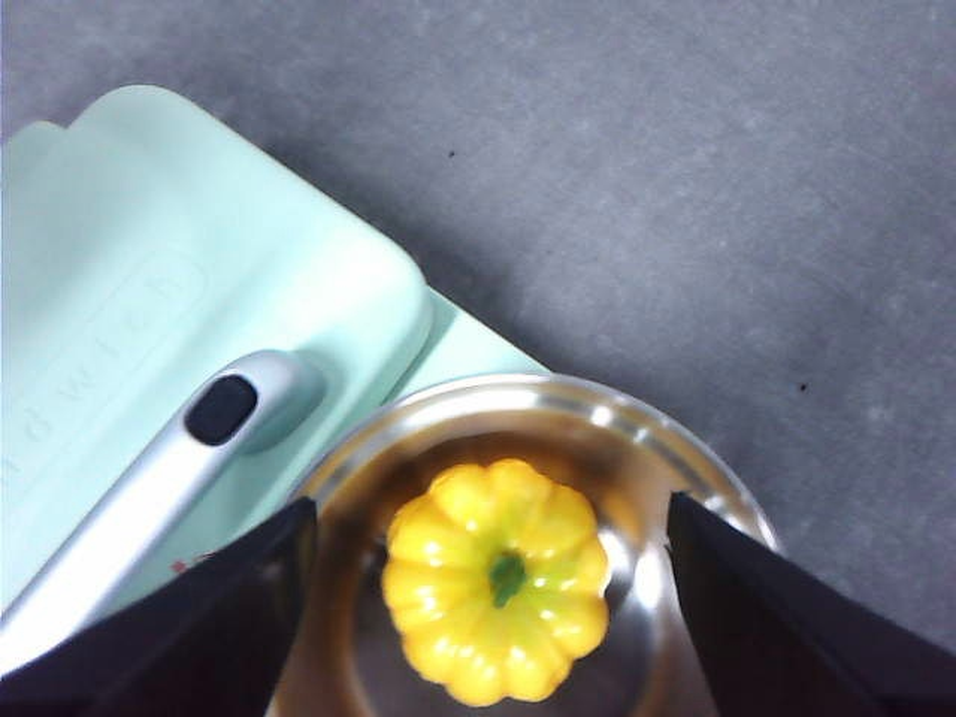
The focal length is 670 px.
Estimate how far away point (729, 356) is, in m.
0.350
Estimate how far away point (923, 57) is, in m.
0.402
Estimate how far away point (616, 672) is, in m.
0.244
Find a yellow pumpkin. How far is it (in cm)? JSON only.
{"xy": [496, 580], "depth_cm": 21.6}
